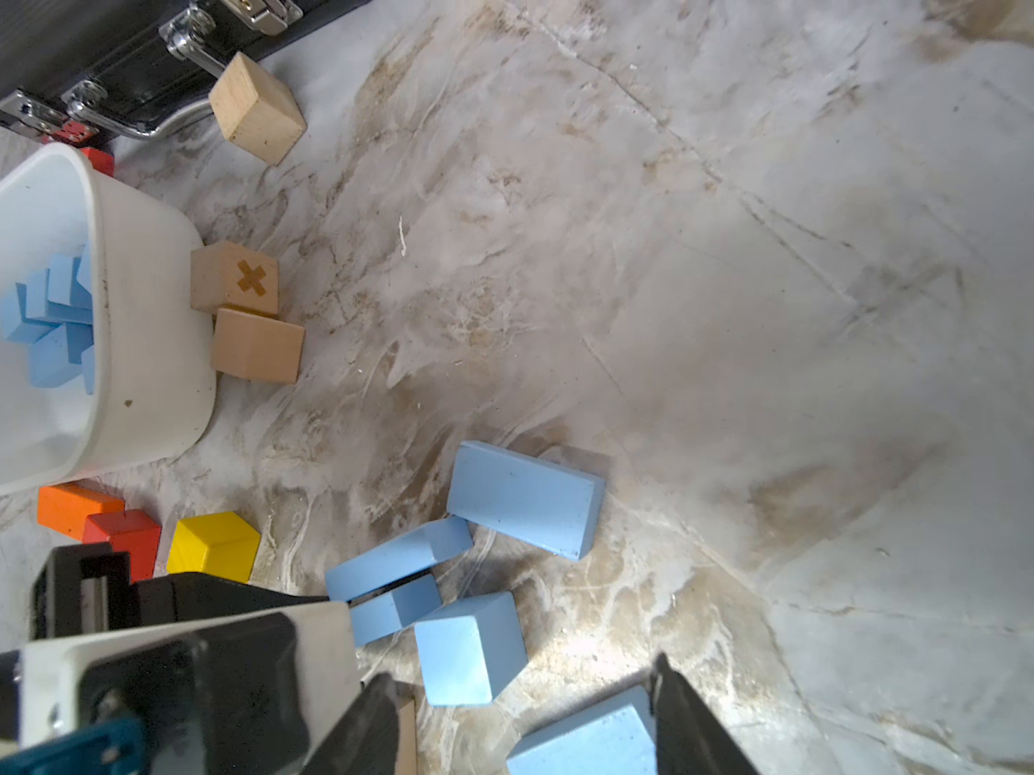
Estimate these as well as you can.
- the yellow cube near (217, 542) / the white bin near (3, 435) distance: 25.9 cm.
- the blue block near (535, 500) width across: 3.0 cm.
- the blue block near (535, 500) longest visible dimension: 6.2 cm.
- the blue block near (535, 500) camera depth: 18.3 cm.
